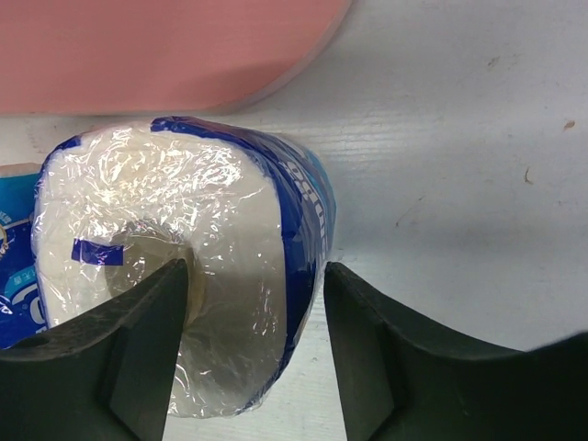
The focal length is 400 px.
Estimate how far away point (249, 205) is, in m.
0.12
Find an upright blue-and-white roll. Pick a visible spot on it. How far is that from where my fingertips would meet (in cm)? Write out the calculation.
Where the fingertips would meet: pixel (255, 269), depth ≈ 14.9 cm
Upright blue-and-white roll: pixel (152, 202), depth ≈ 13.0 cm
Ahead = object depth - fingertip depth = 13.0 - 14.9 = -1.9 cm
Right of the fingertips ≈ -3.3 cm
Down from the fingertips ≈ -2.4 cm
Straight-line distance = sqrt(ahead^2 + right^2 + down^2) = sqrt((-1.9)^2 + (-3.3)^2 + (-2.4)^2) = 4.5 cm
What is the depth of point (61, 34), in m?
0.23
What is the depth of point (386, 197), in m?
0.22
